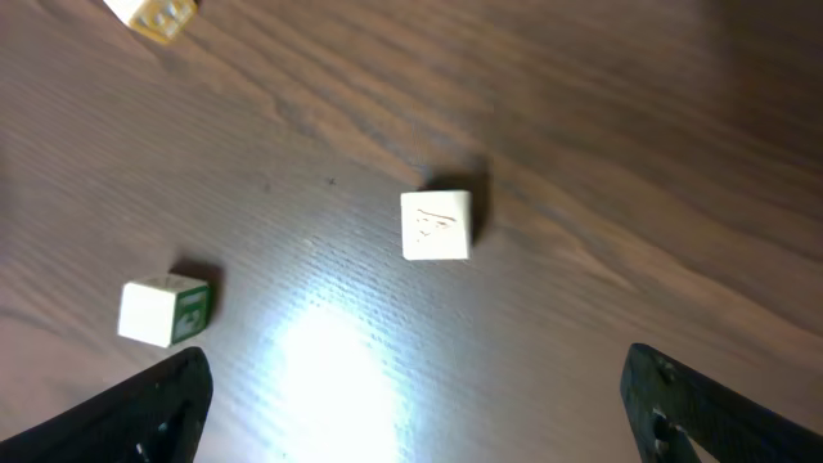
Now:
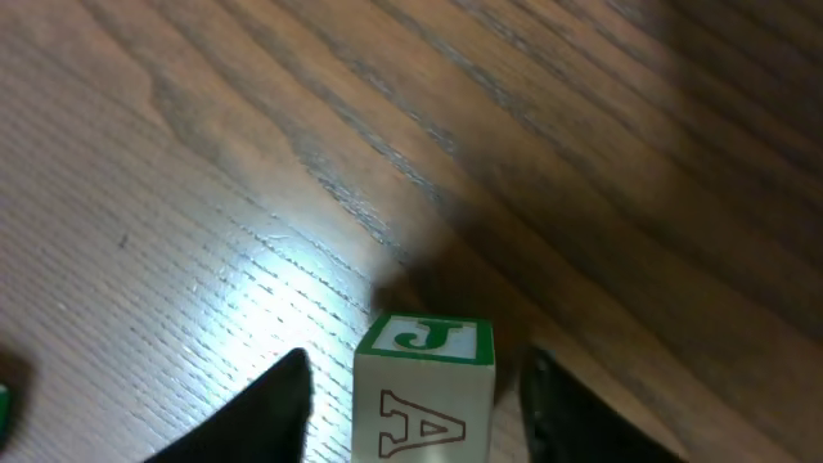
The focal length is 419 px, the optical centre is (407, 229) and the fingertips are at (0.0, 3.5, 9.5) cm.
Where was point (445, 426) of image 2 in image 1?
[446, 222]
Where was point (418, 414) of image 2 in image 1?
[434, 218]
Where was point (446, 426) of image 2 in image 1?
[446, 222]
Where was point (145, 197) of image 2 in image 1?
[278, 163]
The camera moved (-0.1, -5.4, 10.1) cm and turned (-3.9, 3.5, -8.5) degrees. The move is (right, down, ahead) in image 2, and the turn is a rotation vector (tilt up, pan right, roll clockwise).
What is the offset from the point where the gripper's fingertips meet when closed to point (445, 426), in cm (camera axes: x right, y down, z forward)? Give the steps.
Same point in image 1: (446, 222)
Lens distortion: small
Without the rotation = (446, 222) rotated by (3.9, -3.5, 8.5) degrees = (423, 198)
Parallax in y = 198 - 426 = -228 px
Pixels from centre = 198 - 229 = -31 px
Depth = (focal length * move down - pixels from centre * move ahead) / parallax = (419 * (-5.4) - (-31) * 10.1) / (-228) = (-2262.6 - (-313.1)) / (-228) = -1949.5 / (-228) = 8.6 cm
Right of the camera = (x - centre x) * depth / focal length = (445 - 407) * 8.6 / 419 = 0.8 cm
Down from the camera = (y - centre y) * depth / focal length = (426 - 229) * 8.6 / 419 = 4.0 cm
From the fingertips = (right, down, depth) - fingertips = (0.8, 4.0, 8.6) - (0.0, 3.5, 9.5) = (0.8, 0.5, -0.9) cm
Is that point where the fingertips would close? yes
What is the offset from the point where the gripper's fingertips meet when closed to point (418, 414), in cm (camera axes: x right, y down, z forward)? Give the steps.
Same point in image 1: (434, 218)
Lens distortion: small
Without the rotation = (434, 218) rotated by (3.9, -3.5, 8.5) degrees = (412, 192)
Parallax in y = 192 - 414 = -222 px
Pixels from centre = 192 - 229 = -37 px
Depth = (focal length * move down - pixels from centre * move ahead) / parallax = (419 * (-5.4) - (-37) * 10.1) / (-222) = (-2262.6 - (-373.7)) / (-222) = -1888.9 / (-222) = 8.5 cm
Right of the camera = (x - centre x) * depth / focal length = (418 - 407) * 8.5 / 419 = 0.2 cm
Down from the camera = (y - centre y) * depth / focal length = (414 - 229) * 8.5 / 419 = 3.8 cm
From the fingertips = (right, down, depth) - fingertips = (0.2, 3.8, 8.5) - (0.0, 3.5, 9.5) = (0.2, 0.3, -1.0) cm
Is that point where the fingertips would close? yes
